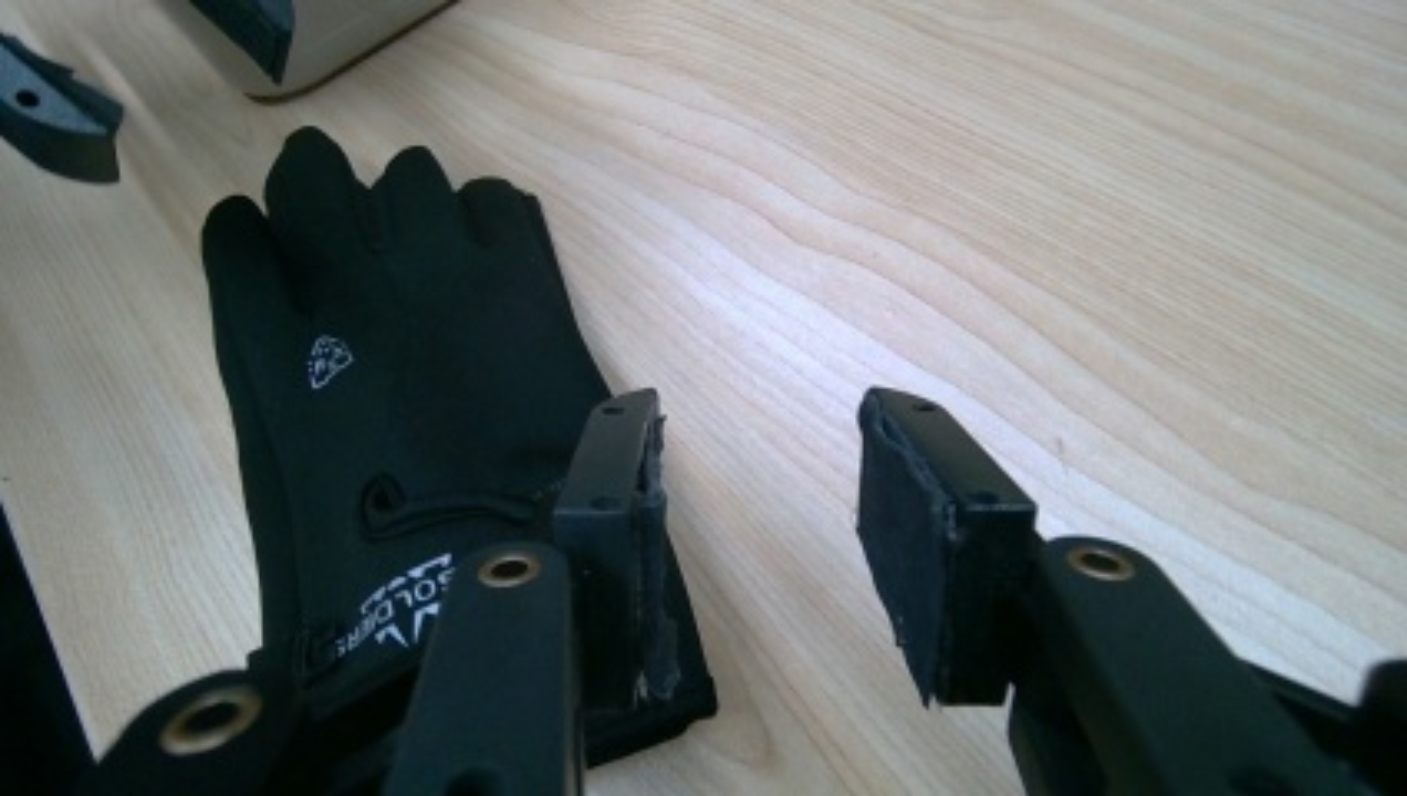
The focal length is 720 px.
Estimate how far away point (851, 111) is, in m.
0.248
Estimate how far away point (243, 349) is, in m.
0.204
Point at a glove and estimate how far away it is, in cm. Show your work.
Location: (413, 376)
Edge pixels: (238, 429), (600, 384)
Size in pixels = √((600 - 238)² + (429 - 384)²) = 365 px
True size ≈ 10.2 cm
Depth = focal length × true size / size in pixels = 720 × 10.2 / 365 = 20.1 cm
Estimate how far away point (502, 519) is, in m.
0.164
